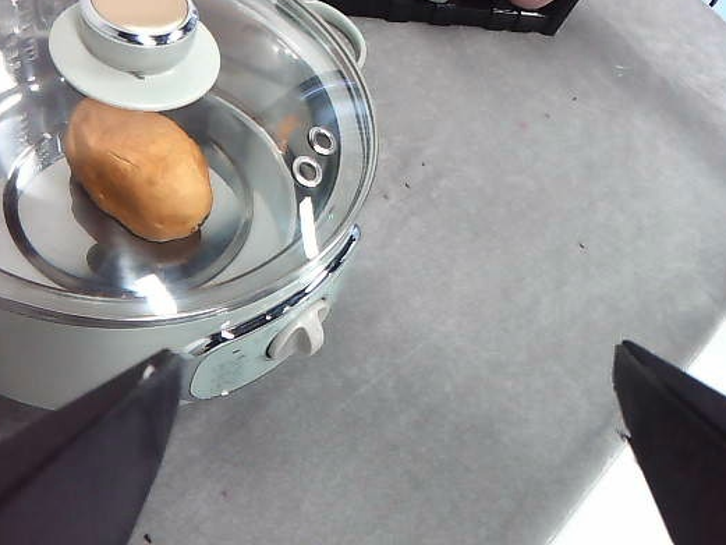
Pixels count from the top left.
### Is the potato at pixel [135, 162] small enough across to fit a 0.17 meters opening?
Yes.

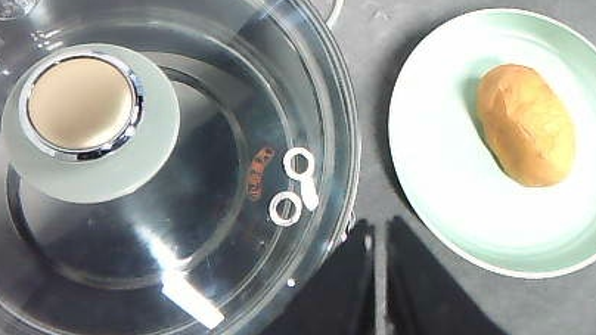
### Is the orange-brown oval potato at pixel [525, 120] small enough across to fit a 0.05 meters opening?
No.

